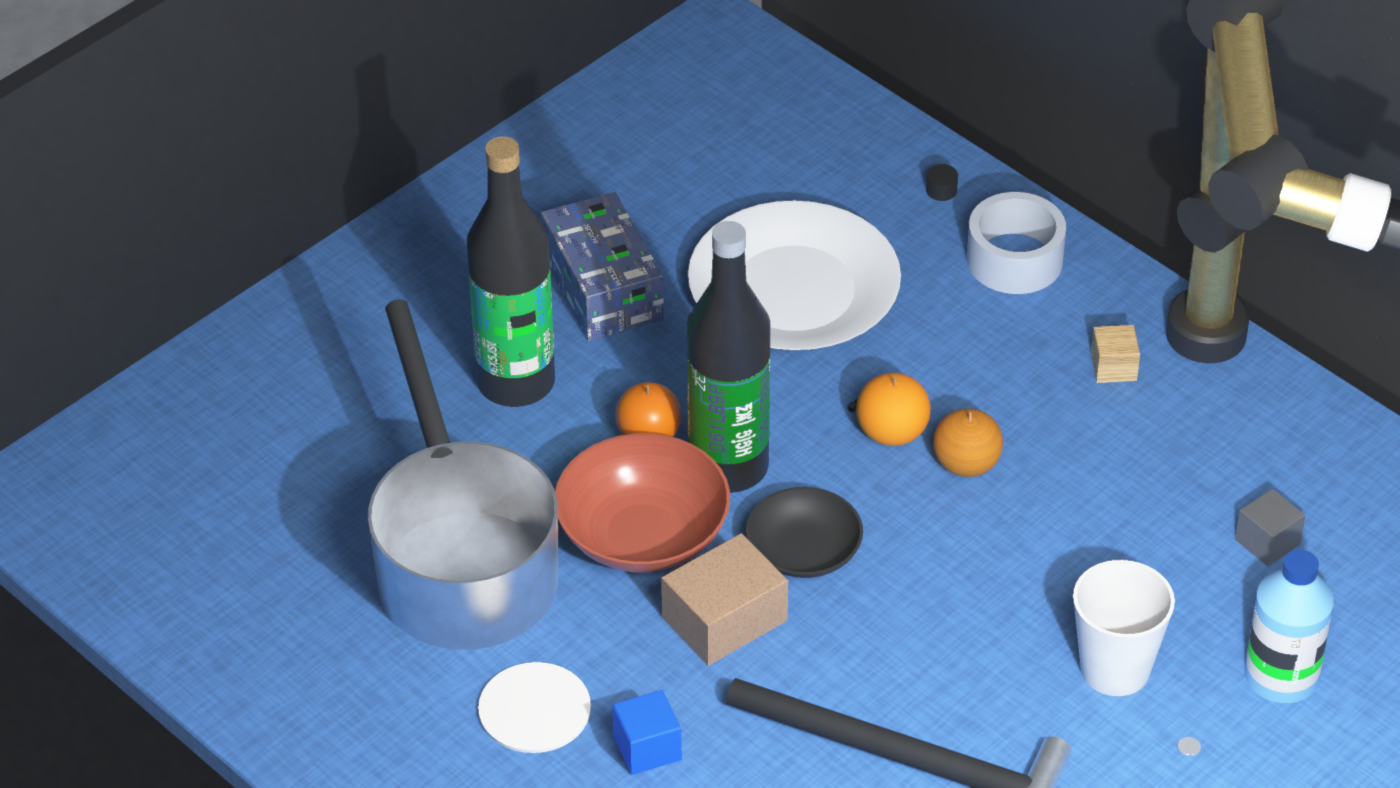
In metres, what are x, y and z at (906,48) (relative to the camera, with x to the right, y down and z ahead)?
(0.220, -0.368, 3.903)

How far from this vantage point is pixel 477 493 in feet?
11.095

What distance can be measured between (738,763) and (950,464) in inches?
15.12

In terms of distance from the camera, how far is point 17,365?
341.4 centimetres

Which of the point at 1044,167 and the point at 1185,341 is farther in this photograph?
the point at 1044,167

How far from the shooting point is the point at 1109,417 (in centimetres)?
348.5

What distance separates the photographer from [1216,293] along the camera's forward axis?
3483 mm

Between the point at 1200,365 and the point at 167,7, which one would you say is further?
the point at 1200,365

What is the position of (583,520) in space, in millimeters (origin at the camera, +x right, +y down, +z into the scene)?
(-108, 117, 3380)

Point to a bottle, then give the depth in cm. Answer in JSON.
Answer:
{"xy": [730, 366], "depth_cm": 329.8}

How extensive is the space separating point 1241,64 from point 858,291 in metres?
0.535

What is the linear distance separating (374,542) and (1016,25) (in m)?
0.933

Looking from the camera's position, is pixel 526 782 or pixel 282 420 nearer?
pixel 526 782

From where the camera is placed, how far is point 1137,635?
3.172m

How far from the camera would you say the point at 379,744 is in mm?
3218

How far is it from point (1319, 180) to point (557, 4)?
0.923m

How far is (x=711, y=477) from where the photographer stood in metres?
3.385

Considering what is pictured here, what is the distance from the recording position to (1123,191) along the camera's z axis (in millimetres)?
3761
